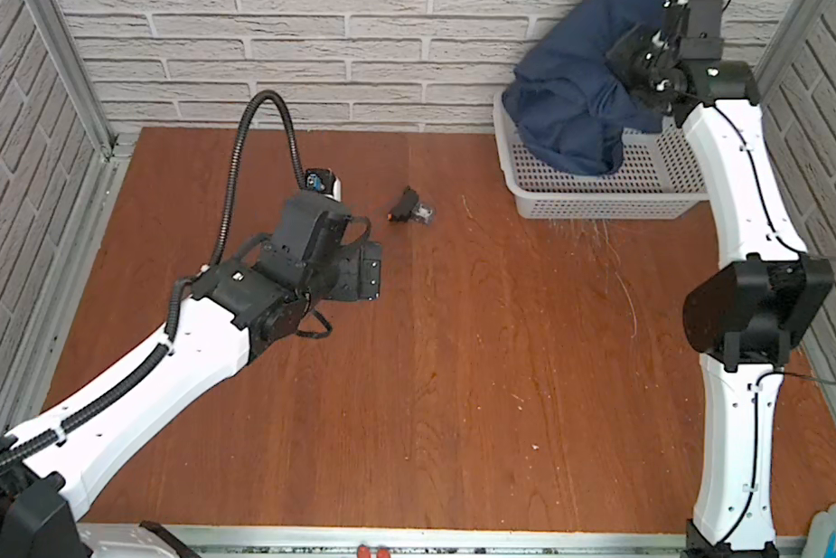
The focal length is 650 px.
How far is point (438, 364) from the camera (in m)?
0.960
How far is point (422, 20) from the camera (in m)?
1.089
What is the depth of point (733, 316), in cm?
61.7
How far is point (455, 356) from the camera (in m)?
0.971
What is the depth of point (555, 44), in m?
1.080
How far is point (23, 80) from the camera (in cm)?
100.9
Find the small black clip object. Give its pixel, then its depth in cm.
(408, 208), 112.3 cm
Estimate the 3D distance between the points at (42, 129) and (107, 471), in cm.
77.4
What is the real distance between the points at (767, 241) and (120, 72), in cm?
103.7
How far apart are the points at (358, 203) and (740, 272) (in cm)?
67.4
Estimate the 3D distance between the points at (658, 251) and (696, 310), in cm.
44.9
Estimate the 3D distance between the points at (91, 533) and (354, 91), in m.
0.842
